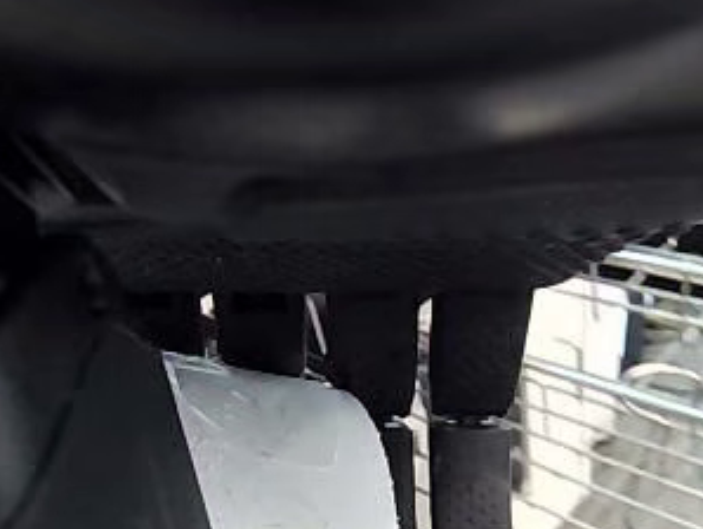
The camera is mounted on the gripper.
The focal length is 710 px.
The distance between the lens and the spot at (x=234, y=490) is ten centimetres.
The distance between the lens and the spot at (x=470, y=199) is seven centimetres.
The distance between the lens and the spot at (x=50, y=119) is five centimetres.
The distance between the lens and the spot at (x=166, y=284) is ten centimetres.
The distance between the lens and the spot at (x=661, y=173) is seven centimetres.
